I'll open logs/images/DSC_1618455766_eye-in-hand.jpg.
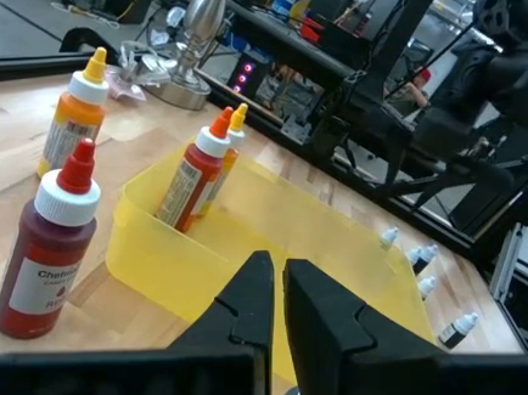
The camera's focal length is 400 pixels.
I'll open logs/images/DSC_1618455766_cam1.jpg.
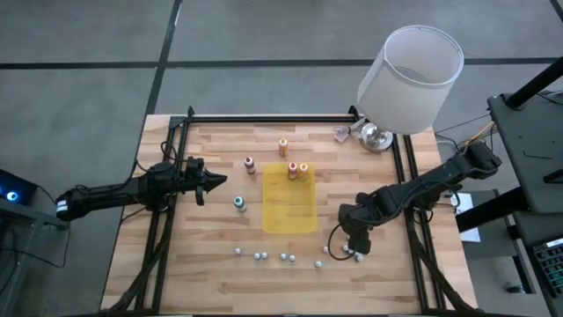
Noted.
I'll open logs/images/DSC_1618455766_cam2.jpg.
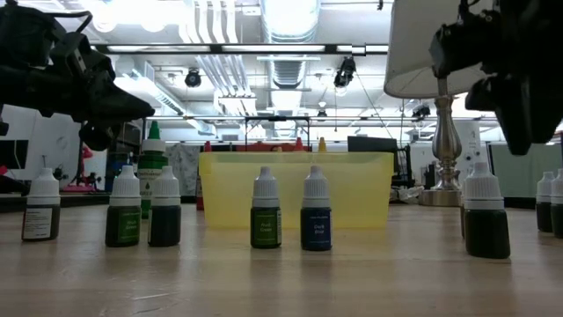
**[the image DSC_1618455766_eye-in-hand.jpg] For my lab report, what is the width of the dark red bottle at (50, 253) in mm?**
34 mm

